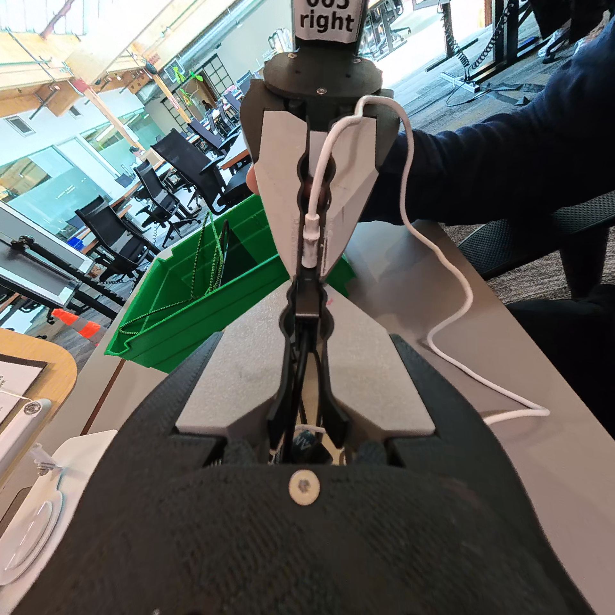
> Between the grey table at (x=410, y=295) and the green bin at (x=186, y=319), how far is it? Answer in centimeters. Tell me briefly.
Roughly 24.0 centimeters.
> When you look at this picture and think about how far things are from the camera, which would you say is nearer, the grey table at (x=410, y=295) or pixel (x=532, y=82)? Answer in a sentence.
I'd say the grey table at (x=410, y=295).
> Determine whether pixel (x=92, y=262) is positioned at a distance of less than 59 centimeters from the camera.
nope
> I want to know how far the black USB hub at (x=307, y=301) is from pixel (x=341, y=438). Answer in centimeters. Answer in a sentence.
My estimate is 5.8 centimeters.
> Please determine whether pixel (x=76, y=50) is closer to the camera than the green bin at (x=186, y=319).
nope
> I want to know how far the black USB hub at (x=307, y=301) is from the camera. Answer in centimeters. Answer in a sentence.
I'd estimate 11.5 centimeters.
